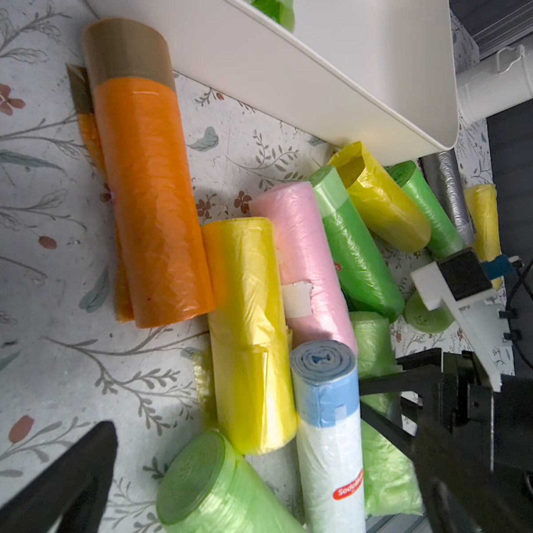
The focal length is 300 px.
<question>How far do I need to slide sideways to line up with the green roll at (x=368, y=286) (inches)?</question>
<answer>Right 3.7 in.</answer>
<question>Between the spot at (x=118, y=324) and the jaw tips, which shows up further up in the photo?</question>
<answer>The spot at (x=118, y=324).</answer>
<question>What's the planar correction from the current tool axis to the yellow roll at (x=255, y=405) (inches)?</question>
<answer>Left 0.2 in, down 2.2 in.</answer>
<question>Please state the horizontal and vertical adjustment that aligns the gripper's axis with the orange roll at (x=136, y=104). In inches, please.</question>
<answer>Left 2.5 in, up 3.4 in.</answer>
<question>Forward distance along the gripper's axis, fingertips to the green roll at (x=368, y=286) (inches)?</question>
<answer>6.5 in.</answer>
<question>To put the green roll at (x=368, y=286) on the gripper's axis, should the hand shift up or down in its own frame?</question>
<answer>Down.</answer>
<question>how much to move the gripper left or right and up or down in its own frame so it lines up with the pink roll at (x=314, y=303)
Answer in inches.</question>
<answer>Right 1.4 in, down 1.1 in.</answer>
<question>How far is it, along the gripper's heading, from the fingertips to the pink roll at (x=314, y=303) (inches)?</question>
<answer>4.4 in.</answer>
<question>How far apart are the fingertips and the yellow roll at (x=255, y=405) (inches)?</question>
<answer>3.2 in.</answer>
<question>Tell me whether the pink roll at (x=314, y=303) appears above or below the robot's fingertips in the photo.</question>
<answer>Above.</answer>
